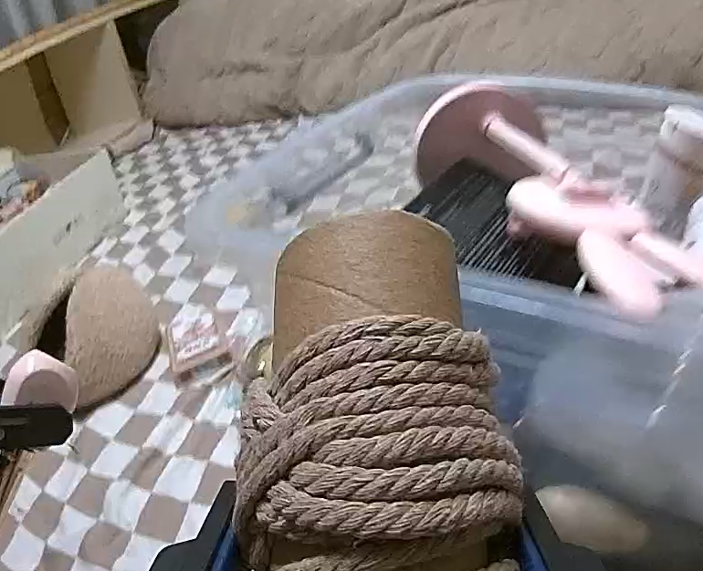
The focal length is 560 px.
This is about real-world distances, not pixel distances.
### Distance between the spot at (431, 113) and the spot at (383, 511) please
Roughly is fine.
~0.28 meters

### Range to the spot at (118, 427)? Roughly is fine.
~0.44 meters

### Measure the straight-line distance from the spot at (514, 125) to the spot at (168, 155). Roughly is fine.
~0.75 meters

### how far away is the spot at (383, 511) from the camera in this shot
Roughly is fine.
~0.08 meters

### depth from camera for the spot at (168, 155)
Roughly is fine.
~0.94 meters

